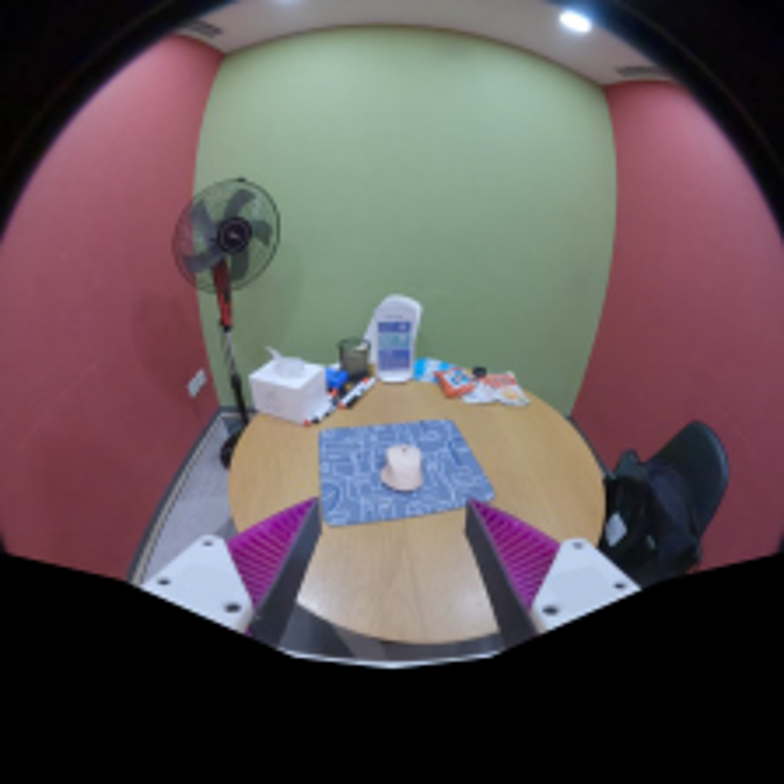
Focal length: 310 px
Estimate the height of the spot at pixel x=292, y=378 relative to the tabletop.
Approximately 0.10 meters
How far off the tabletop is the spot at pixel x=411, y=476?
Approximately 0.03 meters
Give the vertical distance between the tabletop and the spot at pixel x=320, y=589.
Approximately 0.00 meters
